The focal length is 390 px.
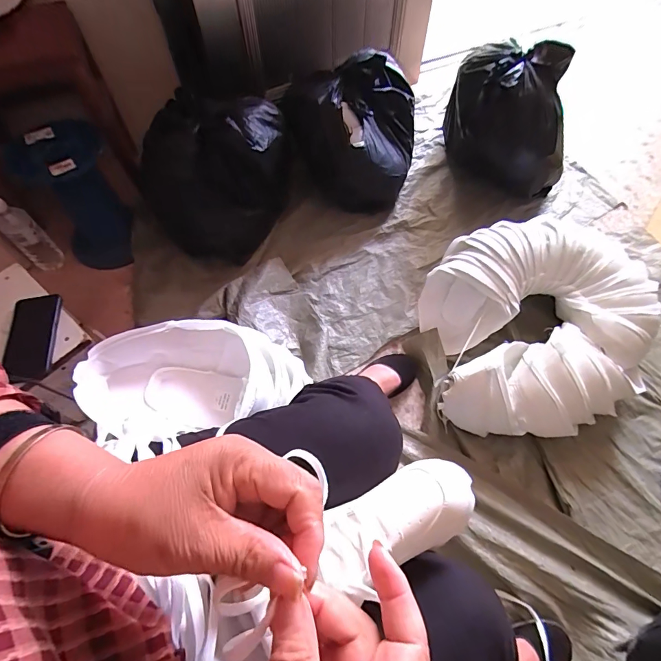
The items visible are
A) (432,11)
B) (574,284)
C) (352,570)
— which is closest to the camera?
(352,570)

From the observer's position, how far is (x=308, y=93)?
98.1 cm

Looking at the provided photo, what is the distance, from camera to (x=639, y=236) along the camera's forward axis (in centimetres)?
111.3

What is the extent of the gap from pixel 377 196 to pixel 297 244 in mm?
268

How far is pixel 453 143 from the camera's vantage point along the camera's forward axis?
1.197 meters

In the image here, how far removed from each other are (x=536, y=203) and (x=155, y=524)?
1306 millimetres

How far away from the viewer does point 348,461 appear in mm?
341

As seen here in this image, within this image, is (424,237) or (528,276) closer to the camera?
(528,276)

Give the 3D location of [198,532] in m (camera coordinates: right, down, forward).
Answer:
(-0.064, 0.099, 0.188)

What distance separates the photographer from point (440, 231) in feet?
3.652

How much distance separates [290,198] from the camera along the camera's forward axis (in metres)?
1.065

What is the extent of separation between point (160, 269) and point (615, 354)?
1.059 metres

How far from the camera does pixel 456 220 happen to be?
1.121m

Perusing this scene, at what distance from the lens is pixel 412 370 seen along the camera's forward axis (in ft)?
2.906

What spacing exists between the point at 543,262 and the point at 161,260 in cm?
92.1

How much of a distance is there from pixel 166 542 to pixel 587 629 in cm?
80.3

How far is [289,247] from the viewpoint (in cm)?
104.7

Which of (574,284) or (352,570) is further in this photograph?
(574,284)

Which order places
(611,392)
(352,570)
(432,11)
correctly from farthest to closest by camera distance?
(432,11) → (611,392) → (352,570)

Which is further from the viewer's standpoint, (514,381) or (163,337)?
(514,381)

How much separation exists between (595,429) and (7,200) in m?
1.397

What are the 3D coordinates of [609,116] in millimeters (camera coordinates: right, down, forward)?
(1014, -777, 1404)

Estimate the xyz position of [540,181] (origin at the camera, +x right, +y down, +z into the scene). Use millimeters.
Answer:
(583, -413, 1073)
